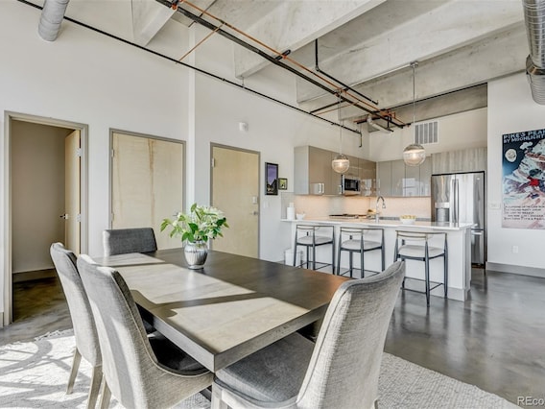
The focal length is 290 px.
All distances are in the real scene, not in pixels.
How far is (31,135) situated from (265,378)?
5.50 meters

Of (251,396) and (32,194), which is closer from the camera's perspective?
(251,396)

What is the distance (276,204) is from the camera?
5543 millimetres

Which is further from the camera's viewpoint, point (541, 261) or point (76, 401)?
point (541, 261)

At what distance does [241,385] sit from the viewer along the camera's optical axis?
3.78 ft

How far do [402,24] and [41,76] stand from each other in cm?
453

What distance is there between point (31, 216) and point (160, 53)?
3.40m

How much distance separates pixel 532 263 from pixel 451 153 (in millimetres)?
2525

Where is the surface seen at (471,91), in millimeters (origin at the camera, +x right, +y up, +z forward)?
(4018, 2276, 5802)

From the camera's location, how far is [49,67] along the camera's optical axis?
3.10 meters

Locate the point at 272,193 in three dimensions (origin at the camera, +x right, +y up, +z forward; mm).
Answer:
(8, 209, 5441)

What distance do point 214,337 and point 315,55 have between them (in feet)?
15.1

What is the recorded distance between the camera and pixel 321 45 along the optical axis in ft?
15.1

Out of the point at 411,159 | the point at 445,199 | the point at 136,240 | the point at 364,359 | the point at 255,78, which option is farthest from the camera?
the point at 445,199

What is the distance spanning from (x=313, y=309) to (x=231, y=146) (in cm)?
391

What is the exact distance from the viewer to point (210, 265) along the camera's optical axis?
2057 millimetres

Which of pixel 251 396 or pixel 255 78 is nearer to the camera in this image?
pixel 251 396

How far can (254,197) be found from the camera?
5.12 meters

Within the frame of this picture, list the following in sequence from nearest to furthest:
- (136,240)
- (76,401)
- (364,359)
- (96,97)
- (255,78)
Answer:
(364,359) → (76,401) → (136,240) → (96,97) → (255,78)

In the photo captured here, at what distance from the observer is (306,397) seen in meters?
0.92

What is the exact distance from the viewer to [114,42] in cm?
354

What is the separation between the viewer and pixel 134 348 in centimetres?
105

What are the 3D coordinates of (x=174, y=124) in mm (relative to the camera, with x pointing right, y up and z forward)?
(-1425, 1160, 4160)
